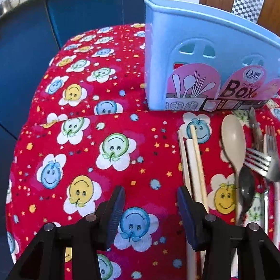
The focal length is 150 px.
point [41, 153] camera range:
14 centimeters
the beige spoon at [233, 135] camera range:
13 centimeters
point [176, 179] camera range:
12 centimeters
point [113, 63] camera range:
21 centimeters
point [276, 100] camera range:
19 centimeters
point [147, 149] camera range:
14 centimeters
